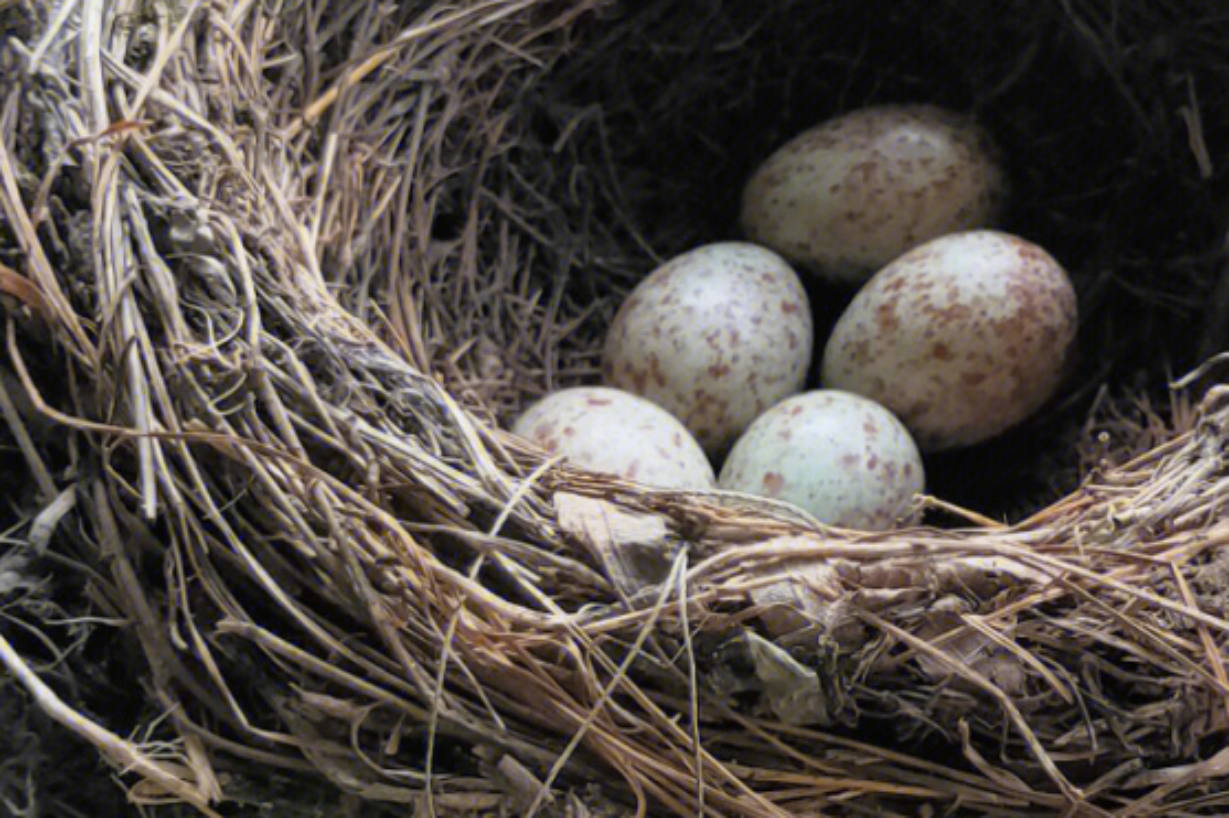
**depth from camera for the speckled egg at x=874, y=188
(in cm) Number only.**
41.1

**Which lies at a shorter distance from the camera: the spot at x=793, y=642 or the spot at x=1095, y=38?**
spot at x=793, y=642

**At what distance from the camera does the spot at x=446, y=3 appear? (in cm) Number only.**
39.4

